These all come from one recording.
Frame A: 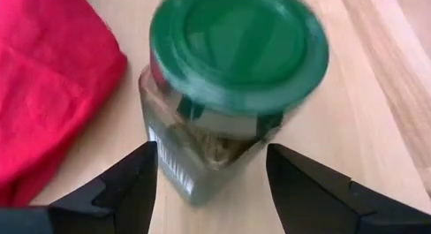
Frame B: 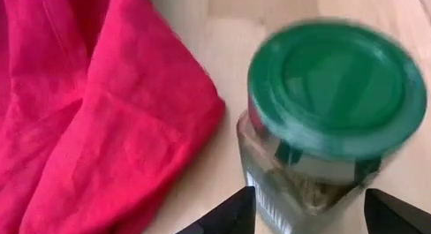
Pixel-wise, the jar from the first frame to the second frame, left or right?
Right
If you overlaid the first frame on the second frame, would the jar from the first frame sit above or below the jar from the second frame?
Above
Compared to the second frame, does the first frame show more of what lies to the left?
No
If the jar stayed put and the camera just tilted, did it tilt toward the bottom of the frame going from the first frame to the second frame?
No
